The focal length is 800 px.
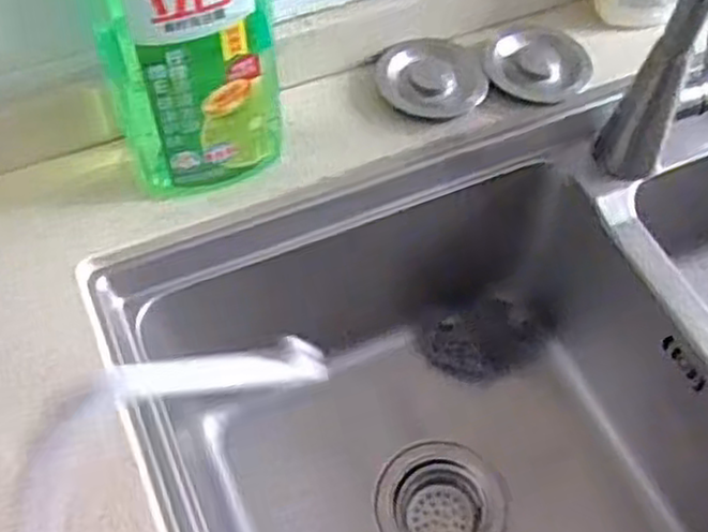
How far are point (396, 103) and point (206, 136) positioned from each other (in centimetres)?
16.3

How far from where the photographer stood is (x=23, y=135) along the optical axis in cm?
55.2

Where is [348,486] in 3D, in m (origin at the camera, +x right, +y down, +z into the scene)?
(-0.004, 0.186, 0.673)

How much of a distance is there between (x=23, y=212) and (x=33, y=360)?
0.116 metres

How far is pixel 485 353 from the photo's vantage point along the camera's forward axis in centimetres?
70.2

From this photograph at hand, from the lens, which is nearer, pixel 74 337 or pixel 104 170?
pixel 74 337

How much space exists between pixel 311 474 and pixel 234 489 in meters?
0.066

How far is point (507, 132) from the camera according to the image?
0.607 metres

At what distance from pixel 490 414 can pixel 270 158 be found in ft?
0.988

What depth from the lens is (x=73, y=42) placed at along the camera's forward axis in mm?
533

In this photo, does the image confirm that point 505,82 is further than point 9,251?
Yes

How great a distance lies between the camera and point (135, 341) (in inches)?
21.16

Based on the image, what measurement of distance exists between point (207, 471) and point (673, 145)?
0.495 m

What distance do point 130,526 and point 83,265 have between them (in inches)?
6.97

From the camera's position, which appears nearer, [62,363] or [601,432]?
[62,363]

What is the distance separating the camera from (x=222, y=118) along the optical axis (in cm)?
50.3

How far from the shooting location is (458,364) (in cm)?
71.1

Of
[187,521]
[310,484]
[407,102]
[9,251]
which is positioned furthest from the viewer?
[310,484]

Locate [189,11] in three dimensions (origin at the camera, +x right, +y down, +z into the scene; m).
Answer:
(-0.089, -0.137, 0.431)

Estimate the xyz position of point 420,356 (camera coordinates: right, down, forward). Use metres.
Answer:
(0.061, 0.083, 0.729)

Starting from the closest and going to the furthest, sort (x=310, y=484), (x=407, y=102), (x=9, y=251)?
(x=9, y=251) → (x=407, y=102) → (x=310, y=484)

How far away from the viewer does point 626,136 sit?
0.593m

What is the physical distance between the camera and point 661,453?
634mm
